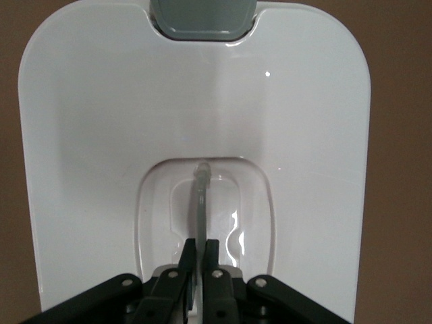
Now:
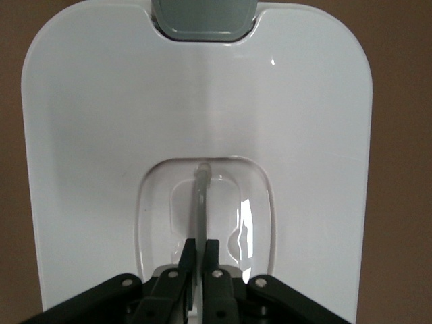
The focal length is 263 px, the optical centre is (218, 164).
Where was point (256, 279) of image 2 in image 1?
on the gripper
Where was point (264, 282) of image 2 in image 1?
on the gripper
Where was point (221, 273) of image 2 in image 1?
on the gripper
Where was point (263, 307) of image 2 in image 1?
on the gripper
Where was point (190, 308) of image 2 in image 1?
on the gripper
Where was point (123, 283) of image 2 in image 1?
on the gripper
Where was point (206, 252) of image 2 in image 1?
on the gripper
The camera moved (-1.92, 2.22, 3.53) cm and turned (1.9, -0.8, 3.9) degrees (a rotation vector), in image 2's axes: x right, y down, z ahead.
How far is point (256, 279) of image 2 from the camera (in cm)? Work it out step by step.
Match in image 1: it moves with the camera, so can't triangulate
Estimated depth ~ 11.2 cm
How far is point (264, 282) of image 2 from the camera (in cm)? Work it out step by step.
Match in image 1: it moves with the camera, so can't triangulate
Estimated depth ~ 10.9 cm
